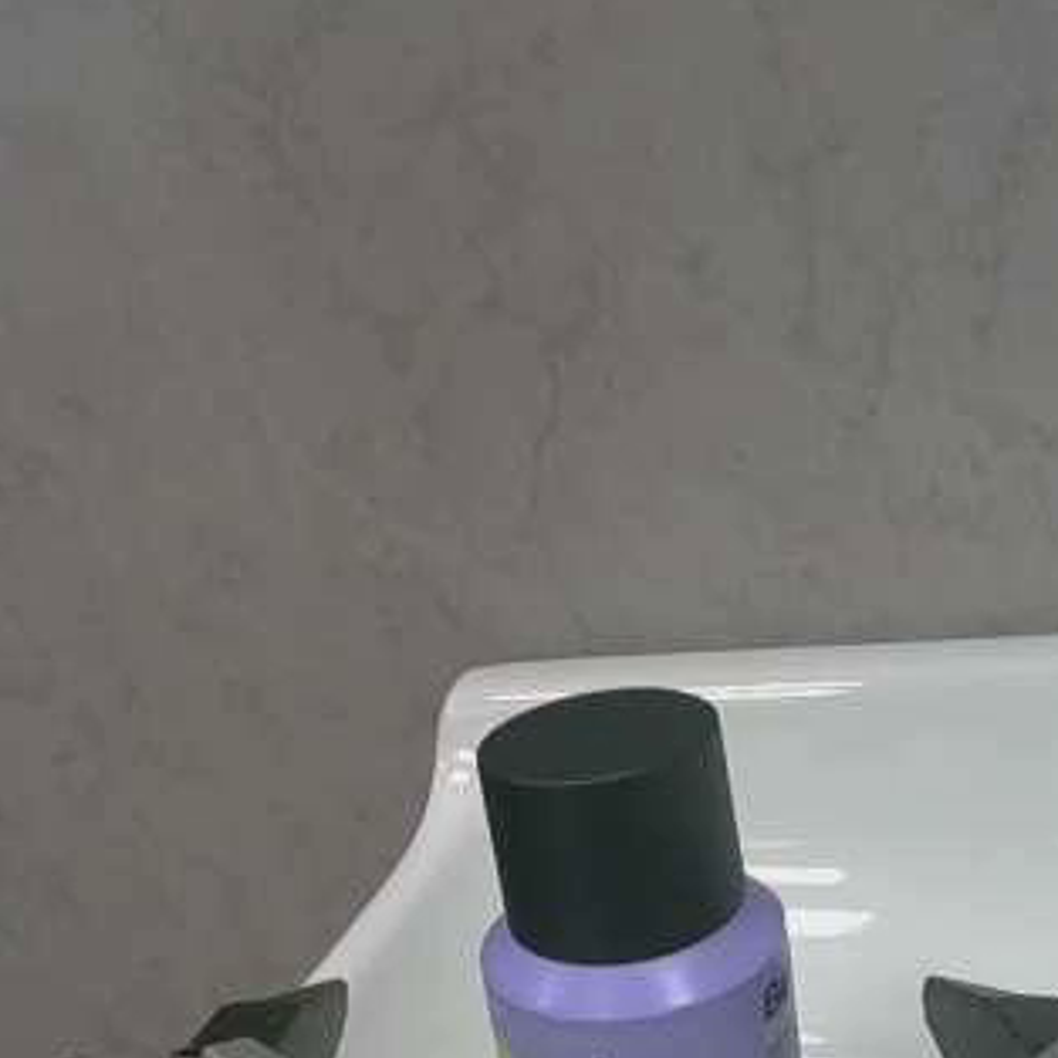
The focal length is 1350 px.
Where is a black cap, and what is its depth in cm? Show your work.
Position in the image: (606, 785)
Opposite edges: (496, 848), (732, 805)
Size in pixels = sqrt((732 - 496)^2 + (848 - 805)^2) = 240 px
Real size ≈ 3.2 cm
Distance from the camera = focal length * real size / size in pixels = 1350 * 3.2 / 240 = 18.0 cm
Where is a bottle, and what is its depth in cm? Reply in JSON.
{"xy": [637, 954], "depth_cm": 17.3}
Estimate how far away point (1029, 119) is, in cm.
28.6
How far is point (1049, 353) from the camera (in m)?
0.303
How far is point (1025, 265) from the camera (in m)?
0.298
